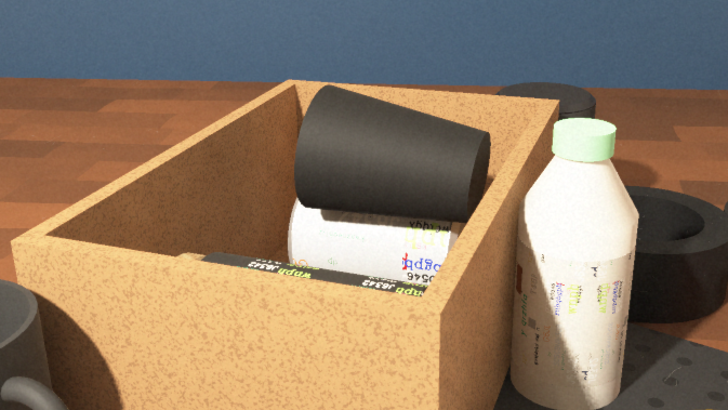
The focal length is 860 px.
Depth estimate for the surface at column 98, row 256, please. Give it in cm. Just the number.

37.0

Depth estimate for the cup at column 387, row 159, please. Give it in cm. Just the number.

48.3

Depth estimate for the bottle at column 573, row 274, please. Give it in cm. Just the number.

43.3

Depth estimate for the surface at column 460, row 157, please. Give it in cm. Just the number.

47.8

Depth estimate for the surface at column 360, row 222, please. Give it in cm. Just the number.

53.7

Depth estimate for the surface at column 555, row 335, please. Give it in cm. Just the number.

44.9

Need the closer of the surface at column 331, row 393 and the surface at column 640, row 117 to the camera.

surface at column 331, row 393

Please estimate how far the cup at column 387, row 159 lies from the bottle at column 573, row 274. Give it in cm. Just the number.

12.0

